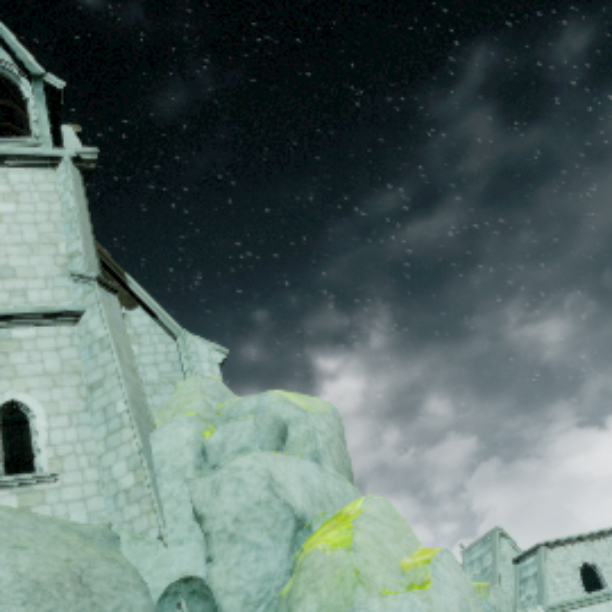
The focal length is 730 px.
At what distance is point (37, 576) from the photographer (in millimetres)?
11236

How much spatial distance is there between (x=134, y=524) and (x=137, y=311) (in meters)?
8.95

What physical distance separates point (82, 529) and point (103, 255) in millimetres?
11034

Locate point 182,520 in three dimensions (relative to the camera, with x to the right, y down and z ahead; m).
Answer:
(-2.54, 4.46, 14.41)

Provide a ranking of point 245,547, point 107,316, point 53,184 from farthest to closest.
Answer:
point 53,184, point 107,316, point 245,547

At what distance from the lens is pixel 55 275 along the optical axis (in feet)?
61.3

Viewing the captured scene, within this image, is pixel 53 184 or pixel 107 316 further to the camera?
pixel 53 184

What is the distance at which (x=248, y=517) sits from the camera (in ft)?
44.4

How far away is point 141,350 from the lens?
21.6 m

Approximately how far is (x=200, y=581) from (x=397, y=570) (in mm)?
4454

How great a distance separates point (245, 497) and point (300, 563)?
264cm

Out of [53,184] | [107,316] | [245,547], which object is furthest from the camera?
[53,184]

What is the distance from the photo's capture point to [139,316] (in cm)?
2235

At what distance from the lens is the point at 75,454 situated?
15848mm

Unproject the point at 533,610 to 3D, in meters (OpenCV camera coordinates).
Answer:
(6.96, 9.35, 20.79)

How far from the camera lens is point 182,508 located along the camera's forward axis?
14.6 meters

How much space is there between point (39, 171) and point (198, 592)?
12.6 m

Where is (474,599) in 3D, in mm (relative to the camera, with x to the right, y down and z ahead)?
(2760, 4825, 11173)

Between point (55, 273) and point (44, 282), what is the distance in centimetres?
40

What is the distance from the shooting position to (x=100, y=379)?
16.8 metres

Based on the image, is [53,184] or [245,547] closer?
[245,547]

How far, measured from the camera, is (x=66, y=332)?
17748mm
